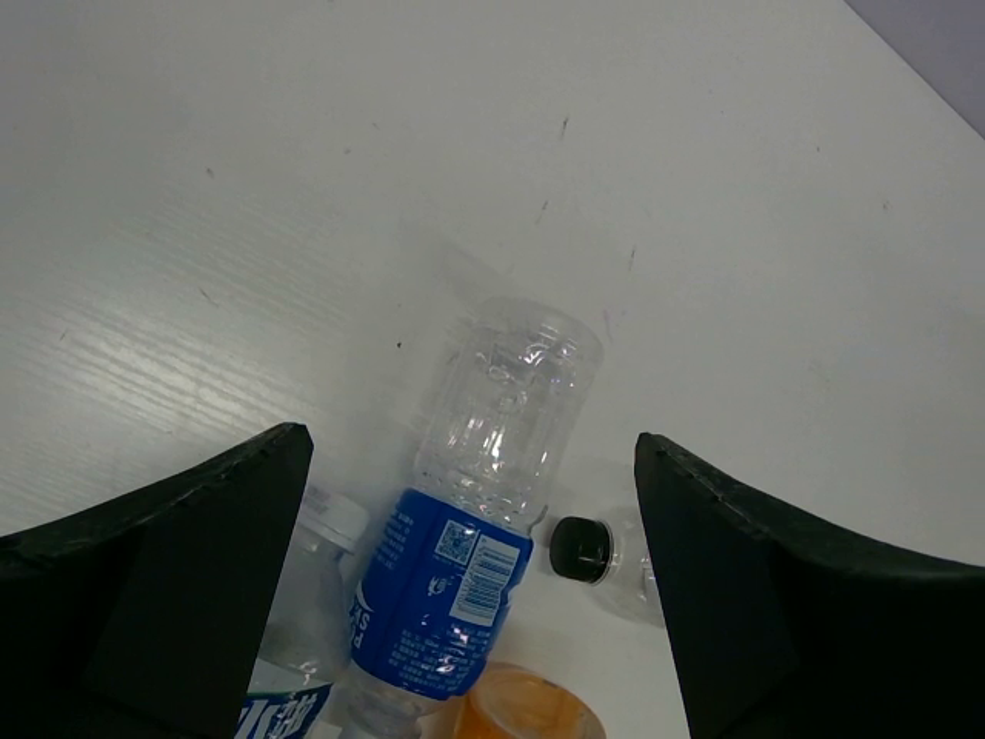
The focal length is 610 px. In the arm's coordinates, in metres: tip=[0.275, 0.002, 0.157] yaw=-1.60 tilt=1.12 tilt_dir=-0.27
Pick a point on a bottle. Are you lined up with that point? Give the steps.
Bottle: at (453, 553)
Going straight down, the gripper lands at: (342, 460)
Offset right in the image ≈ 0.032 m
Offset up in the image ≈ -0.036 m
Image right, in the arm's axes = (cos(yaw), sin(yaw)) = (cos(-1.60), sin(-1.60)) = (-0.029, -1.000)
Image up, in the arm's axes = (-sin(yaw), cos(yaw)) = (1.000, -0.029)
Move = offset right × image right + offset up × image up = 0.032 × (-0.029, -1.000) + (-0.036) × (1.000, -0.029) = (-0.037, -0.031) m
Goal = tip + move = (0.275, 0.002) + (-0.037, -0.031) = (0.238, -0.029) m
Distance to move = √((-0.037)² + (-0.031)²) = 0.048 m
Lined up (within 0.02 m)? 0.048 ≥ 0.02, so no
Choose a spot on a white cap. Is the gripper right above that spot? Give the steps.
White cap: at (330, 514)
Going straight down, the gripper lands at: (342, 460)
Offset right in the image ≈ -0.012 m
Offset up in the image ≈ -0.022 m
Image right, in the arm's axes = (cos(yaw), sin(yaw)) = (cos(-1.60), sin(-1.60)) = (-0.029, -1.000)
Image up, in the arm's axes = (-sin(yaw), cos(yaw)) = (1.000, -0.029)
Move = offset right × image right + offset up × image up = -0.012 × (-0.029, -1.000) + (-0.022) × (1.000, -0.029) = (-0.022, 0.013) m
Goal = tip + move = (0.275, 0.002) + (-0.022, 0.013) = (0.253, 0.015) m
Distance to move = √((-0.022)² + 0.013²) = 0.026 m
Lined up (within 0.02 m)? 0.026 ≥ 0.02, so no
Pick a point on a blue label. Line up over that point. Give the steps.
Blue label: at (433, 593)
Going straight down, the gripper lands at: (342, 460)
Offset right in the image ≈ 0.025 m
Offset up in the image ≈ -0.051 m
Image right, in the arm's axes = (cos(yaw), sin(yaw)) = (cos(-1.60), sin(-1.60)) = (-0.029, -1.000)
Image up, in the arm's axes = (-sin(yaw), cos(yaw)) = (1.000, -0.029)
Move = offset right × image right + offset up × image up = 0.025 × (-0.029, -1.000) + (-0.051) × (1.000, -0.029) = (-0.052, -0.024) m
Goal = tip + move = (0.275, 0.002) + (-0.052, -0.024) = (0.223, -0.022) m
Distance to move = √((-0.052)² + (-0.024)²) = 0.057 m
Lined up to begin with (within 0.02 m)? 0.057 ≥ 0.02, so no
